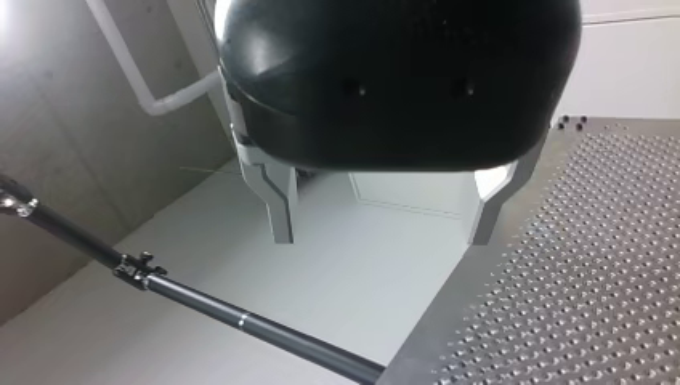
What's the depth of the black rod located at 241,320 in this frame, in feet? Just the number.
Answer: 2.3
Which is nearest the camera out of pixel 34,105 and pixel 228,347?
Answer: pixel 228,347
Relative to pixel 645,246, how far back does pixel 153,158 sit, in feet? Just the number.
Answer: 6.4
With pixel 552,146 as zero, what's the depth of pixel 366,182, in feet? Just the number.
Answer: 4.0
What's the range from the camera to pixel 382,313, in feet? Just the number.
Answer: 5.2
